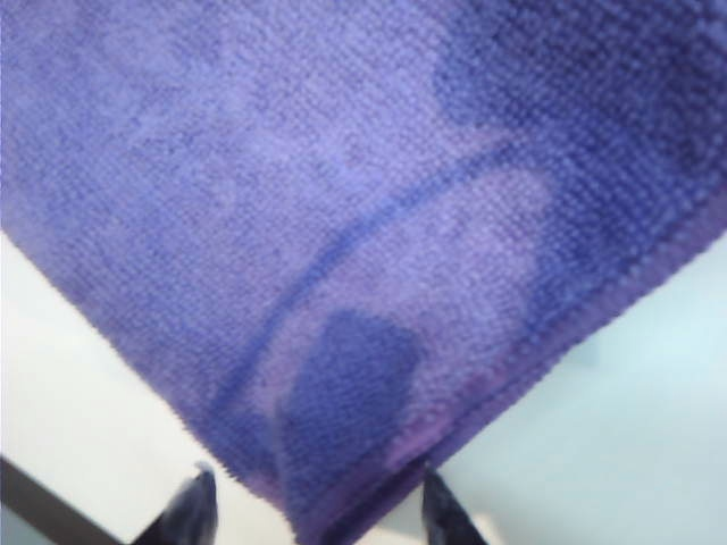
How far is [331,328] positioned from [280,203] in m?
0.032

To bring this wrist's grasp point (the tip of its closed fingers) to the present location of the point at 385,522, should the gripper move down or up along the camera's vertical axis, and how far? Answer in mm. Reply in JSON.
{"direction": "down", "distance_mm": 33}

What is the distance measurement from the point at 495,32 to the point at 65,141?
0.371 feet

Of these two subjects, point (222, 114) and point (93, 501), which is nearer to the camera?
point (222, 114)

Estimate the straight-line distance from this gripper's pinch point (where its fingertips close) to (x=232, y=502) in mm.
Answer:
83

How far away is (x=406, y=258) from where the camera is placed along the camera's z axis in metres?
0.113

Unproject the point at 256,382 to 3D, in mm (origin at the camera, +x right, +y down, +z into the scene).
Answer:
(-30, 29, 135)

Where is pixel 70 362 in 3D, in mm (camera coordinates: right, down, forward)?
(-99, 31, 172)

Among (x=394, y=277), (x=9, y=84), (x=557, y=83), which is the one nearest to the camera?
(x=557, y=83)

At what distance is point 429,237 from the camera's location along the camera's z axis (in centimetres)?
11.0

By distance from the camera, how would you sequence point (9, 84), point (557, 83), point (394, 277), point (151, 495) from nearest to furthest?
1. point (557, 83)
2. point (394, 277)
3. point (9, 84)
4. point (151, 495)

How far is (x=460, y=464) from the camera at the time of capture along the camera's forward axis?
0.430 ft

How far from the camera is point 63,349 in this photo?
17.2 cm

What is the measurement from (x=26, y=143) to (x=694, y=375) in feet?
0.574

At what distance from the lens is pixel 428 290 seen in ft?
0.369

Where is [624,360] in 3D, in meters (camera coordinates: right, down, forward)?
(0.054, 0.019, 0.110)

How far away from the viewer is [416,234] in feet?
0.366

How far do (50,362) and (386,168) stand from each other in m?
0.140

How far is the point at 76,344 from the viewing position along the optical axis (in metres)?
0.169

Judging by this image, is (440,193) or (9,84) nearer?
(440,193)

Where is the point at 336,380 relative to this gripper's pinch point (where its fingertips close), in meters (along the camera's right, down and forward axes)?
(0.001, -0.011, 0.028)

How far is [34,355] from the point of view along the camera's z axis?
0.584 feet

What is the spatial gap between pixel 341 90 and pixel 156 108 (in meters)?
0.049

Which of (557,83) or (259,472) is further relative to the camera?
(259,472)

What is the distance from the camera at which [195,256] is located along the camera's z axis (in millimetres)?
131

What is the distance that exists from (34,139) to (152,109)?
0.042m

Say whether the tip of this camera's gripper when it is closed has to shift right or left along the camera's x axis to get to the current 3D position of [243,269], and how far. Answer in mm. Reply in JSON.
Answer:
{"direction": "left", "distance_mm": 23}
